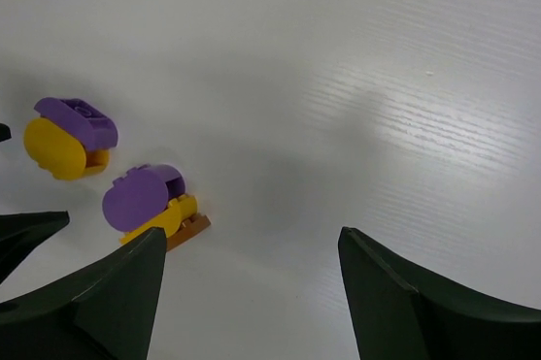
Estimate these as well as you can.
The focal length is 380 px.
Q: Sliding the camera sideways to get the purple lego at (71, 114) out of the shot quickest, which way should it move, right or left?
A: right
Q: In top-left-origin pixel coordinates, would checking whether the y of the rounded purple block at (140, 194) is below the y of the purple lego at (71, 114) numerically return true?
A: no
